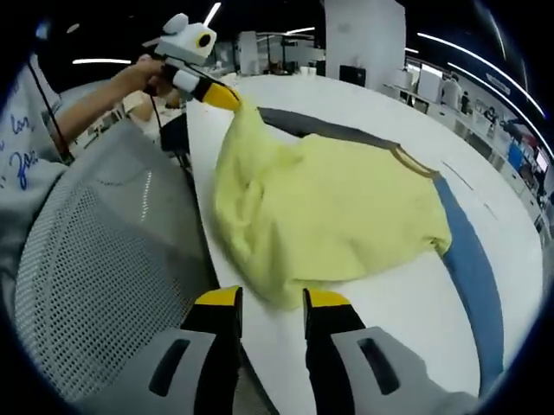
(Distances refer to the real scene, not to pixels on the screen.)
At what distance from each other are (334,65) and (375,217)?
334.1 centimetres

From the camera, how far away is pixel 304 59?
162.57 inches

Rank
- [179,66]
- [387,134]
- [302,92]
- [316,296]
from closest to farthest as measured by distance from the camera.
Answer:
[316,296] → [179,66] → [387,134] → [302,92]

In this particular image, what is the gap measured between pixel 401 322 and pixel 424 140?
556 mm

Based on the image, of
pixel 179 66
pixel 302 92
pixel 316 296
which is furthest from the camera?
pixel 302 92

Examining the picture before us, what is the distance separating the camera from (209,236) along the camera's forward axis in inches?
8.27

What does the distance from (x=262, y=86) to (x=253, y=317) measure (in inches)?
41.35

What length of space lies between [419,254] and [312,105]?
0.557 metres

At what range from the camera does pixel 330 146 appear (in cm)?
32.7

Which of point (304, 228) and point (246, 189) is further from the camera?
point (246, 189)

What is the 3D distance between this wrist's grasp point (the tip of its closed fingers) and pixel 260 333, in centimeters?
6.0

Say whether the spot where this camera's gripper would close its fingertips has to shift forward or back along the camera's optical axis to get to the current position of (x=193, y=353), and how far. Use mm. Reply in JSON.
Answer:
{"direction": "back", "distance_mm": 81}

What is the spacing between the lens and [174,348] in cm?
4.7

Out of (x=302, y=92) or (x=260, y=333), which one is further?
(x=302, y=92)

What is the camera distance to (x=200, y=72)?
0.187 meters

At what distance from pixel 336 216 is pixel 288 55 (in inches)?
239.19

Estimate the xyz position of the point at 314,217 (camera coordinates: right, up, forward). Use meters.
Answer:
(0.044, -0.010, 0.196)

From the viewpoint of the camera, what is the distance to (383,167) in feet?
0.946

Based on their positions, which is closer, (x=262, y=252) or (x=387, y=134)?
(x=262, y=252)

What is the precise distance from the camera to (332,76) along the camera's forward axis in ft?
8.086

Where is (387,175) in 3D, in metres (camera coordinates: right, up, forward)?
(0.196, 0.057, 0.271)

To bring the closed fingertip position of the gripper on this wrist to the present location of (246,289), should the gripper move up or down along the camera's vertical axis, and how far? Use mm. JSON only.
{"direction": "down", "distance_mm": 23}

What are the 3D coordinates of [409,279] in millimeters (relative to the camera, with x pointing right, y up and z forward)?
(152, -80, 153)

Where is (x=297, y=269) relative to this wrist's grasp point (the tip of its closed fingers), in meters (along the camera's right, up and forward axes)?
(0.008, 0.006, 0.015)

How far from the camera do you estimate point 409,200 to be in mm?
230

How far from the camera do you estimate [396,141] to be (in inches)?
14.88

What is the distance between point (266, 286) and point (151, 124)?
4.138 ft
